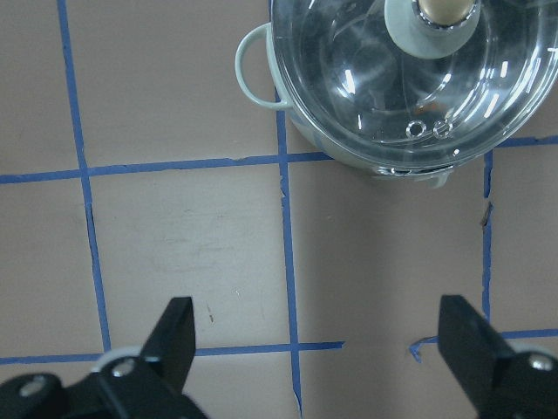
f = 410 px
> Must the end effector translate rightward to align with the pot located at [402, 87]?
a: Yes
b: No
a
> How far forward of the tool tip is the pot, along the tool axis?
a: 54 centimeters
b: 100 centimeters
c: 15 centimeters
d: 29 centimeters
d
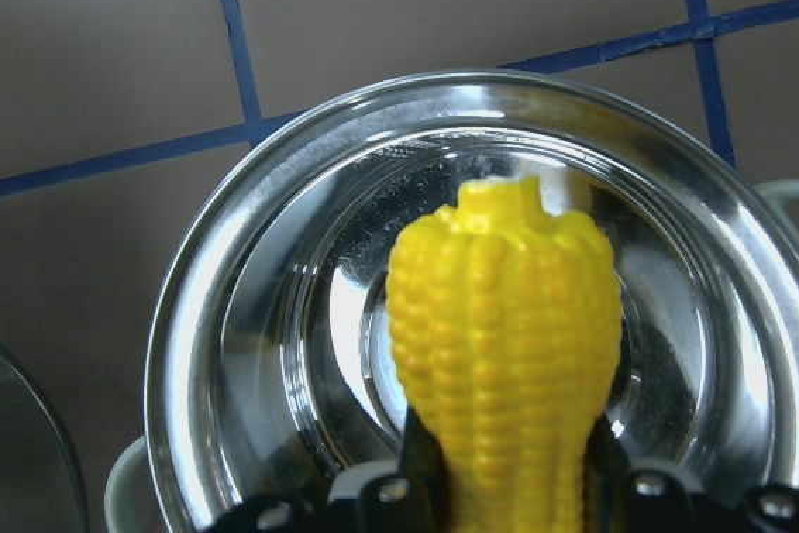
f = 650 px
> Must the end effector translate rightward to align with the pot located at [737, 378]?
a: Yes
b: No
a
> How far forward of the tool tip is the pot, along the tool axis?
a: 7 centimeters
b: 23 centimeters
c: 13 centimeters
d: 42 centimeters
a
